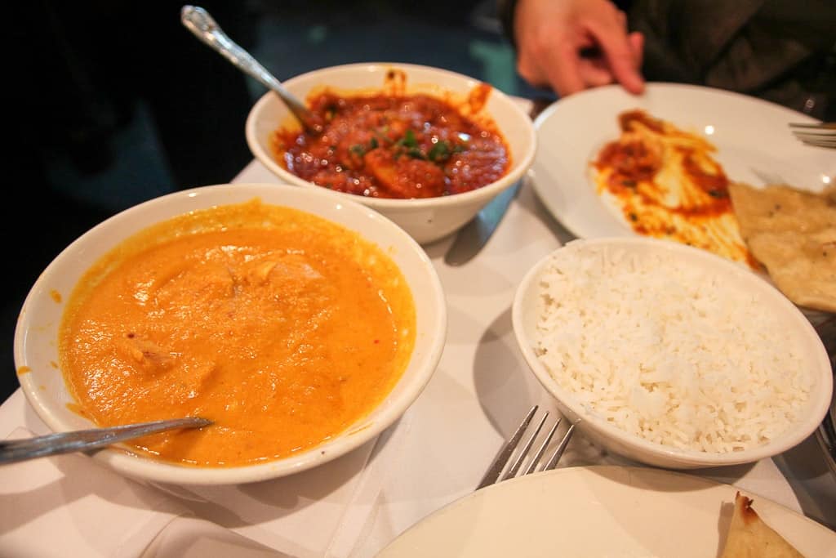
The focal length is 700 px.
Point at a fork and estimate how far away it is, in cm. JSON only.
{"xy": [520, 457], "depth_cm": 26.2}
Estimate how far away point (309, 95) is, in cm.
40.9
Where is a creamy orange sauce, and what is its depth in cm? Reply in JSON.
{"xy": [237, 333], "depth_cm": 26.3}
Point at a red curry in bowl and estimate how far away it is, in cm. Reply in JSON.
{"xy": [397, 145], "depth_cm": 36.9}
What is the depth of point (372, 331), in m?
0.275
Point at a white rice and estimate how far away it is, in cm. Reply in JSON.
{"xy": [667, 350], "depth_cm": 27.6}
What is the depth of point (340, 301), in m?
0.284
